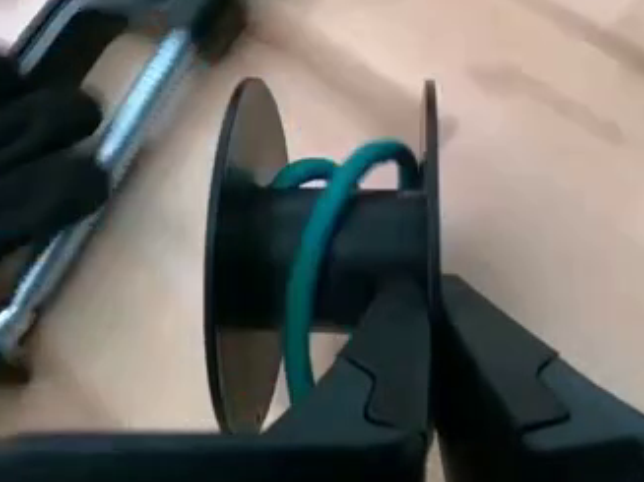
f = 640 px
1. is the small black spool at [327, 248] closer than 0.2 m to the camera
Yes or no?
yes
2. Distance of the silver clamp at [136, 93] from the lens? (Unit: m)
0.196 m
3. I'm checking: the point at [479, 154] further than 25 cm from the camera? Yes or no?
no
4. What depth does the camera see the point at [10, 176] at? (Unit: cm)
18.6 cm
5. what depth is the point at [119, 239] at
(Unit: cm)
20.1 cm
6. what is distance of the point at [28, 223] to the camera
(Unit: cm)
18.3 cm
